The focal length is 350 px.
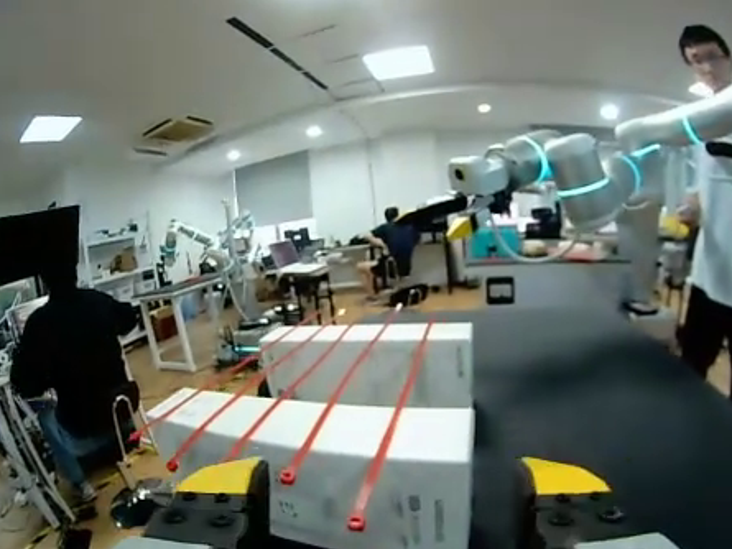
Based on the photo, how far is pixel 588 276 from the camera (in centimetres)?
161.4

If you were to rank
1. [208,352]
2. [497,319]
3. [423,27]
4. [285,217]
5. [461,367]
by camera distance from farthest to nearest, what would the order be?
[285,217]
[208,352]
[423,27]
[497,319]
[461,367]

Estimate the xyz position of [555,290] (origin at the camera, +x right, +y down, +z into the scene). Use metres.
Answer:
(1.015, 0.065, 1.684)

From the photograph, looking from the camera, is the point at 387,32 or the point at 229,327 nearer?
the point at 387,32

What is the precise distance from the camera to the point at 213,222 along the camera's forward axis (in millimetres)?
5610

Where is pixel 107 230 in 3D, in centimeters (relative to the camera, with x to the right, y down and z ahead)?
(-347.8, -69.5, 372.5)

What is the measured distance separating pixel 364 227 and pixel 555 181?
4.792 meters

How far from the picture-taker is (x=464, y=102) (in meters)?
3.910

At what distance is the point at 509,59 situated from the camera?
9.327 feet

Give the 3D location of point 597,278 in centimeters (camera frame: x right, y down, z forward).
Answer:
(125.3, -1.0, 159.7)

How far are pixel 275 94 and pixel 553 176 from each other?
359.9 cm

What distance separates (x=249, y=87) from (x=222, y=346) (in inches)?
100.19

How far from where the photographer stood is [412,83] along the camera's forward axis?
3494 millimetres

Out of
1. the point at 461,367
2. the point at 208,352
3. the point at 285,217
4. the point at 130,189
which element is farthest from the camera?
the point at 285,217

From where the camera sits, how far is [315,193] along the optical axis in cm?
543.2

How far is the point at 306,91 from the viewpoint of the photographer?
3440 millimetres

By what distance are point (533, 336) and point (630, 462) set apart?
0.416m

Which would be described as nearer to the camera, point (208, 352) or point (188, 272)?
point (208, 352)

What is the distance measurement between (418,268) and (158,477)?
4285 mm

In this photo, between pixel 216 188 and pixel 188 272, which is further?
pixel 216 188

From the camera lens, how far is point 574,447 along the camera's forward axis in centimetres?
29.0

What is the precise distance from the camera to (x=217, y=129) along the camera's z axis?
12.989 ft

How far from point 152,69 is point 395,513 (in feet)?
10.575
